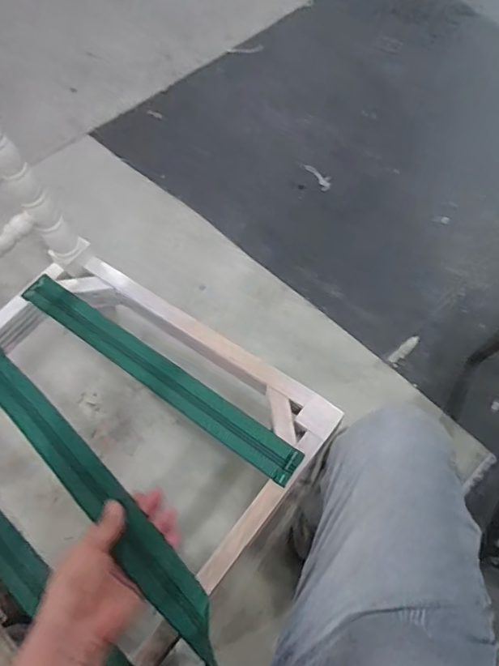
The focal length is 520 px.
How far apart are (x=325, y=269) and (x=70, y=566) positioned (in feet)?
3.13

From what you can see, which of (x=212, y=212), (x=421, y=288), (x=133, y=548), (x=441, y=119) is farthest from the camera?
(x=441, y=119)

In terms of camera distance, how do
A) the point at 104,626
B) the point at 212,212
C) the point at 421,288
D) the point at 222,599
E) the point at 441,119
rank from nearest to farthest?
the point at 104,626
the point at 222,599
the point at 421,288
the point at 212,212
the point at 441,119

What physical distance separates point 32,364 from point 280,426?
0.67 metres

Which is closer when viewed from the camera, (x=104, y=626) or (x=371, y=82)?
(x=104, y=626)

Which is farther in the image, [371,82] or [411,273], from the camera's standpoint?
[371,82]

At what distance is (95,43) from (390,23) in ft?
2.93

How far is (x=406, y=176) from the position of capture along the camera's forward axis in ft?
4.54

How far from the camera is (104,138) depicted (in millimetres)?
1469

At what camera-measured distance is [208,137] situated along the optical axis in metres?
1.47

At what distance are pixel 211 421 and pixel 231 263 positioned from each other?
0.69m

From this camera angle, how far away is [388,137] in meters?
1.46

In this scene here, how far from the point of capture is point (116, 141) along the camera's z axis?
4.813 ft

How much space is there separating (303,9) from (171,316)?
4.877 feet

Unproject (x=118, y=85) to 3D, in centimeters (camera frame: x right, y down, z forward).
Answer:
(-38.8, -73.3, 155.5)

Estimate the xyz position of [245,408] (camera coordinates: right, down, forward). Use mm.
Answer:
(-10, 171, 1183)

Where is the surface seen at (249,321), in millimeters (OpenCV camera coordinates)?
(1, -27, 1197)

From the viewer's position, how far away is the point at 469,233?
1293mm

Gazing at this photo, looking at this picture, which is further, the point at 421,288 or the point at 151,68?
the point at 151,68

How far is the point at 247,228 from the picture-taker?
1346mm

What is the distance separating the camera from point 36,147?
1360 mm

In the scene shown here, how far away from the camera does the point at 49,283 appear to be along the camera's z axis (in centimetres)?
74.9

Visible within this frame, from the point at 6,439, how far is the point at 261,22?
150.1cm
